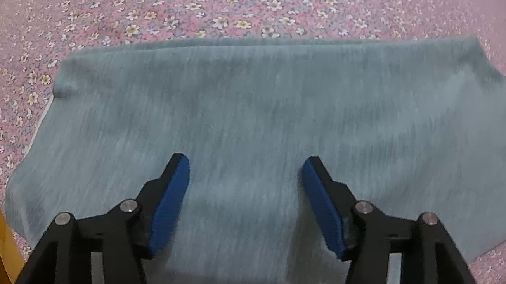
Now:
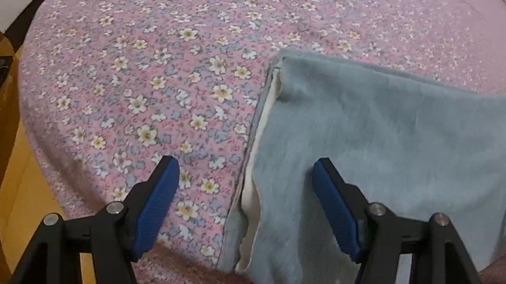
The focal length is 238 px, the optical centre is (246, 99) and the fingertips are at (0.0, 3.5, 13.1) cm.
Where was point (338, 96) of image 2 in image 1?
[97, 86]
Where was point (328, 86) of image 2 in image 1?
[91, 78]
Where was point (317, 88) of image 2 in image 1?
[83, 82]
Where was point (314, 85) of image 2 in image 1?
[81, 79]
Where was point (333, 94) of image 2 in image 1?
[94, 85]
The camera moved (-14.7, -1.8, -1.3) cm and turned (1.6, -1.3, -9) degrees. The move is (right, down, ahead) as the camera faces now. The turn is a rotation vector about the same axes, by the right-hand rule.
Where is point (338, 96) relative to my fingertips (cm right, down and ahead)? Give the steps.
Match in image 1: (97, 86)
Lens distortion: too large to triangulate
Depth ≈ 13.8 cm
Right of the camera ≈ 5.6 cm
Down from the camera ≈ -0.2 cm
From the fingertips = (right, down, depth) − fingertips = (5.6, -0.2, 13.8) − (0.0, 3.5, 13.1) = (5.6, -3.7, 0.7) cm
Between the fingers? no
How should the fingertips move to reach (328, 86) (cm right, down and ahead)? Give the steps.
Match in image 1: (91, 78)
Lens distortion: too large to triangulate
Depth ≈ 13.9 cm
Right of the camera ≈ 5.0 cm
Down from the camera ≈ -0.8 cm
From the fingertips = (right, down, depth) − fingertips = (5.0, -0.8, 13.9) − (0.0, 3.5, 13.1) = (5.0, -4.3, 0.8) cm
Between the fingers? no
